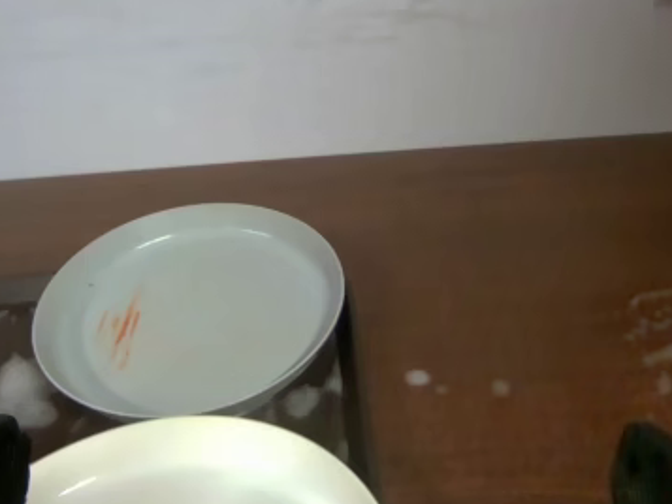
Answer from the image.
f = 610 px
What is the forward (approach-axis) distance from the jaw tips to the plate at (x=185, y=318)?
254 mm.
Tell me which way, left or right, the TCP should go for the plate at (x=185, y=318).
Left.
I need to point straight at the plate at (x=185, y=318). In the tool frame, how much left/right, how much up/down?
Left: 84 mm / down: 142 mm.
